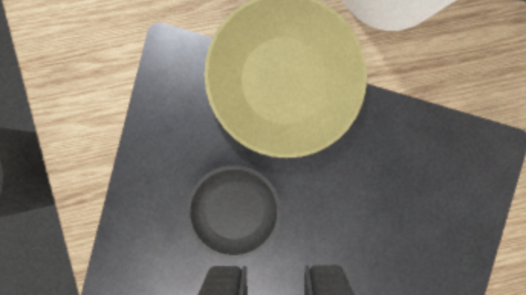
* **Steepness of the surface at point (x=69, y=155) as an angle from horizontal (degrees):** 0
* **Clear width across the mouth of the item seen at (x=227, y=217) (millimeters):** 75
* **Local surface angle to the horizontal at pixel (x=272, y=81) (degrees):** 0
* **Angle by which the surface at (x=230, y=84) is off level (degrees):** 35
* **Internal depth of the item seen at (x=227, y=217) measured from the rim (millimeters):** 17
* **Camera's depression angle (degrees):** 87
